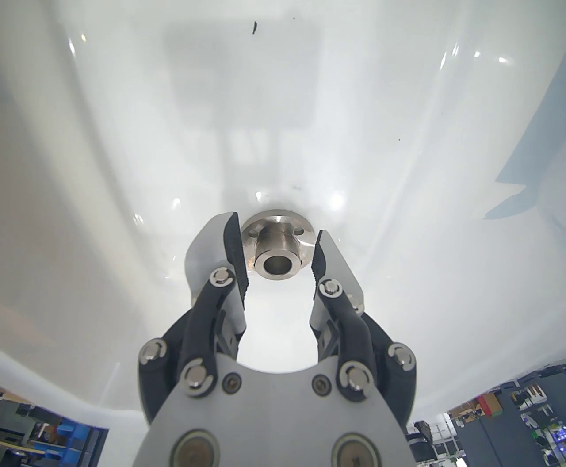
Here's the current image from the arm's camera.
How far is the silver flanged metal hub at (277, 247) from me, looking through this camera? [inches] 5.0 in
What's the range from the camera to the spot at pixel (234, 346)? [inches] 3.3 in
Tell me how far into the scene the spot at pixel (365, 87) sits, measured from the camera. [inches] 3.8 in
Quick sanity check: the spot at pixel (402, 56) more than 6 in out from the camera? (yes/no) no
